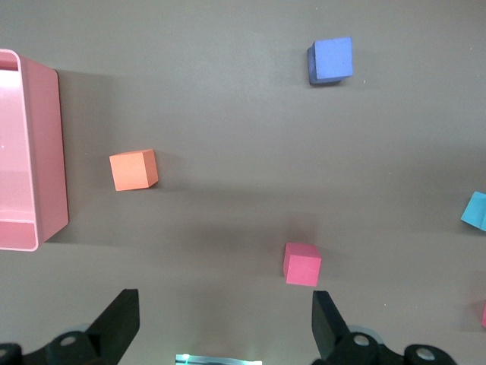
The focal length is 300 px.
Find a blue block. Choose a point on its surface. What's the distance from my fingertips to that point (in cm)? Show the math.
Where the fingertips would meet: pixel (226, 297), depth ≈ 16.4 cm
Blue block: pixel (329, 56), depth ≈ 47.0 cm
Forward = object depth − fingertip depth = 47.0 − 16.4 = 30.6 cm
Right of the fingertips ≈ 14.6 cm
Down from the fingertips ≈ -26.9 cm
Total distance = √(forward² + right² + down²) = √(30.6² + 14.6² + (-26.9)²) = 43.3 cm
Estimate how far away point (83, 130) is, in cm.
55.7
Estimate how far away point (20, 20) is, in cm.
51.6
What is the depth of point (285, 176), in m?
0.571
